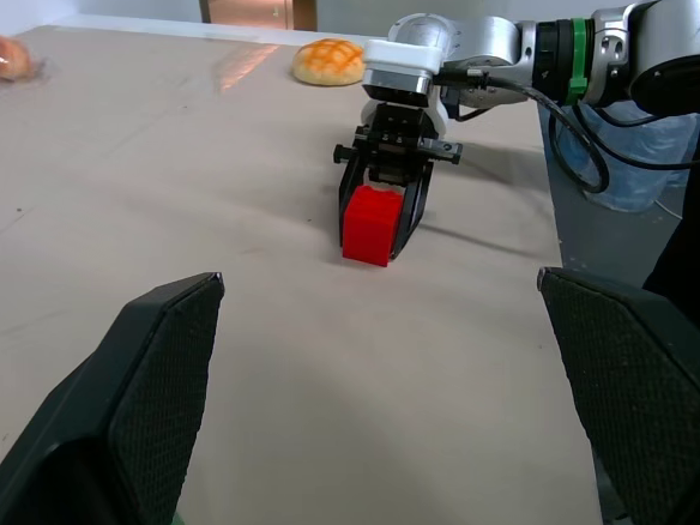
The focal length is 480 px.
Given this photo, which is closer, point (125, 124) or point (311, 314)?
point (311, 314)

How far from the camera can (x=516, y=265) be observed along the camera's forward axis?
31.5cm

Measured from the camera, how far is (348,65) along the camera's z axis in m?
0.559

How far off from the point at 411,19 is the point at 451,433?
0.965 feet

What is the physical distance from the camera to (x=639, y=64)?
0.322 meters

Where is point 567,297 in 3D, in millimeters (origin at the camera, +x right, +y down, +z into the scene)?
(43, 7, 92)

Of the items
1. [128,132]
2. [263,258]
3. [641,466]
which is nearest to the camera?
[641,466]

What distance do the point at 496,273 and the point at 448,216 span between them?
0.225ft

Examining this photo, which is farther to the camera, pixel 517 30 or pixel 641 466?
pixel 517 30

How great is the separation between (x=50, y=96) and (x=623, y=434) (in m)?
0.673

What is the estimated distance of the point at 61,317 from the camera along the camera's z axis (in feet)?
0.916

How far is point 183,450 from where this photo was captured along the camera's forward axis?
0.253 ft

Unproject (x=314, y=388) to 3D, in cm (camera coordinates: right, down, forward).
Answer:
(-1.8, 6.4, 23.9)

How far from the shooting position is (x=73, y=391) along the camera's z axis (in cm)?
6.0

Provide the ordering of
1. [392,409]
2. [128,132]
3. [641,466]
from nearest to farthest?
[641,466] < [392,409] < [128,132]

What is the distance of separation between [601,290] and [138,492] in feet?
0.260

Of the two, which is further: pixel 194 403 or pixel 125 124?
pixel 125 124

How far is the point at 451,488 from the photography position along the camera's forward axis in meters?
0.201

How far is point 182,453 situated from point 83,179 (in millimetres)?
396

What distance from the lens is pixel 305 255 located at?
1.049 feet

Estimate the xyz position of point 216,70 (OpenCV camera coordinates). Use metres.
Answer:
(-0.178, -0.258, 0.622)

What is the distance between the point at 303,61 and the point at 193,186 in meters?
0.266

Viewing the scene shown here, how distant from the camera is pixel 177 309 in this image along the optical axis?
78 millimetres
